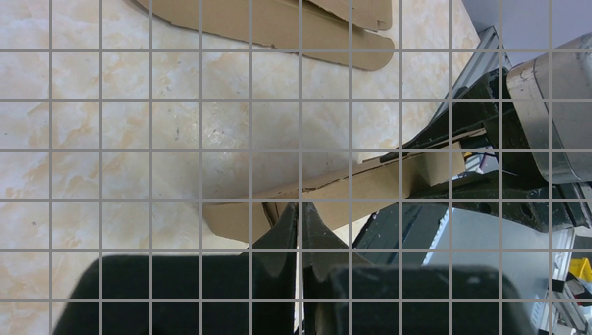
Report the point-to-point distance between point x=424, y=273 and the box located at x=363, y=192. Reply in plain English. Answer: A straight line from point x=424, y=273 to the box located at x=363, y=192 would be 170 millimetres long.
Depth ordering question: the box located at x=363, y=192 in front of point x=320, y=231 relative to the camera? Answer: nope
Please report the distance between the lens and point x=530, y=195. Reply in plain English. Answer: The z-distance from the camera to point x=530, y=195 is 141 millimetres.
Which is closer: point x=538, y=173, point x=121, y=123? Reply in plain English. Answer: Comparing point x=538, y=173 and point x=121, y=123, the smaller distance from the camera belongs to point x=538, y=173.
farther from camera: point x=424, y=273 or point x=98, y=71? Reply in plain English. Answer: Measured from the camera, the farther of point x=424, y=273 and point x=98, y=71 is point x=98, y=71.
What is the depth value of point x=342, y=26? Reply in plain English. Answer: In camera coordinates, point x=342, y=26 has a depth of 392 millimetres.
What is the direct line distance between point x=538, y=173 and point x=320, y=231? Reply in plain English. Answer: Point x=538, y=173 and point x=320, y=231 are 124 millimetres apart.
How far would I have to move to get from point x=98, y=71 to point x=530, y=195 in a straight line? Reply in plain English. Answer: The distance of point x=98, y=71 from point x=530, y=195 is about 303 millimetres.
